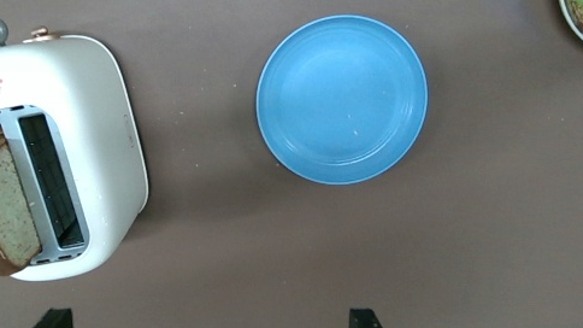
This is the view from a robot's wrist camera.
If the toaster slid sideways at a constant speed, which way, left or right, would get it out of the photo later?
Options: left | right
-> right
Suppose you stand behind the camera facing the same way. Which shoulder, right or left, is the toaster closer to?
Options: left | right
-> left
